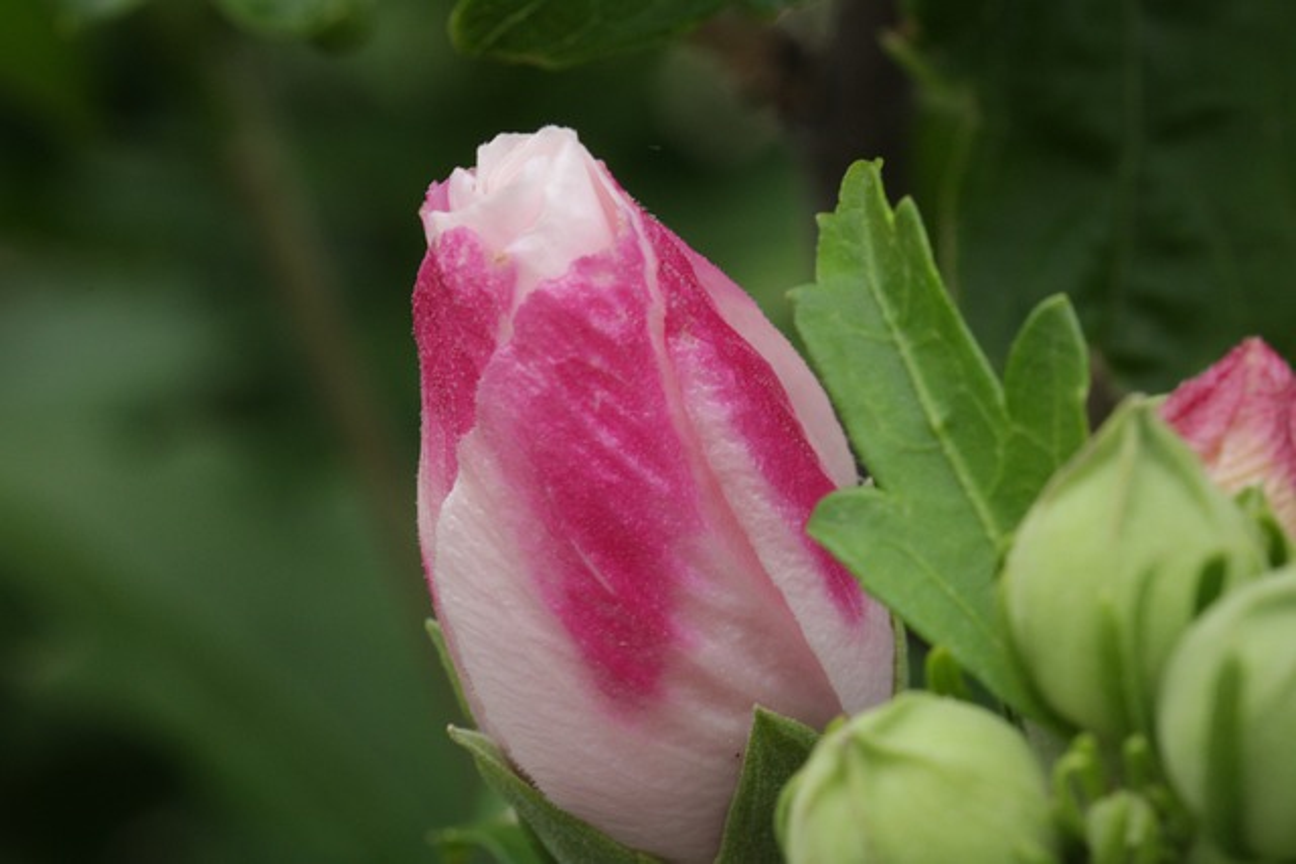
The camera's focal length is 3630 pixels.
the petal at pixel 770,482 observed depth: 18 centimeters
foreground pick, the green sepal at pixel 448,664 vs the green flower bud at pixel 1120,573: the green flower bud
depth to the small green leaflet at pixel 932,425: 18 centimeters
